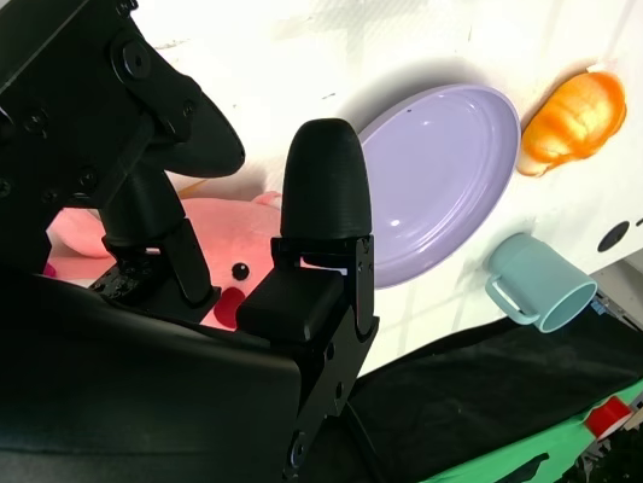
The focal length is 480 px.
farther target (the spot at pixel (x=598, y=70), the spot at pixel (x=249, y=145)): The spot at pixel (x=598, y=70)
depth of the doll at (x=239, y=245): 11.5in
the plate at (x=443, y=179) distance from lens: 16.7in
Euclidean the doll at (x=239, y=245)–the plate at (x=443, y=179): 8.4in
